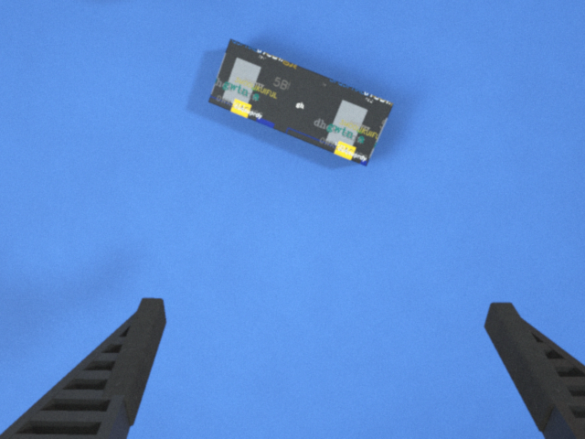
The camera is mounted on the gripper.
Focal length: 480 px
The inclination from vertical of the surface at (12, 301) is 90°.
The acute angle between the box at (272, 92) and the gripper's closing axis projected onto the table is 21°.
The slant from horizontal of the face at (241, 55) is 0°.
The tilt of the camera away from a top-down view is 12°.
